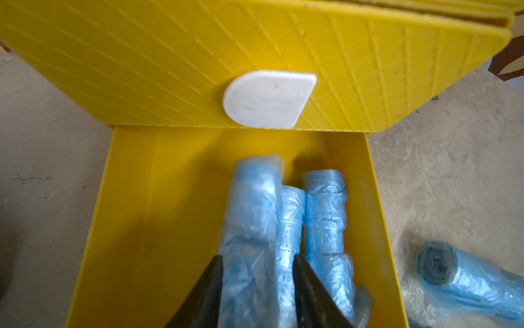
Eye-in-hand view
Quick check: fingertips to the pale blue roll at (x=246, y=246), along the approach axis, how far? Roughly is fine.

1 cm along the approach axis.

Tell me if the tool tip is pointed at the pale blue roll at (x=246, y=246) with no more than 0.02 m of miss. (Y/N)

Y

